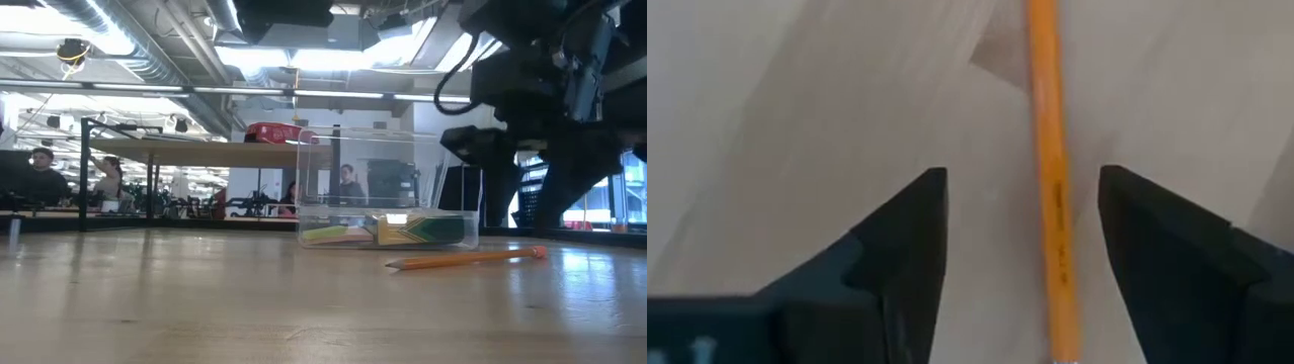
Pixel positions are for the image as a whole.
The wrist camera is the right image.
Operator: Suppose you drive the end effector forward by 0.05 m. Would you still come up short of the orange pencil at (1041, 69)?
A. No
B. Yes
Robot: A. No
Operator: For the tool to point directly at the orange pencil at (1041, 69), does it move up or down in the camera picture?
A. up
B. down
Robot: A. up
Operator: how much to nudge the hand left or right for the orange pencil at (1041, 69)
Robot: Right: 0.006 m.
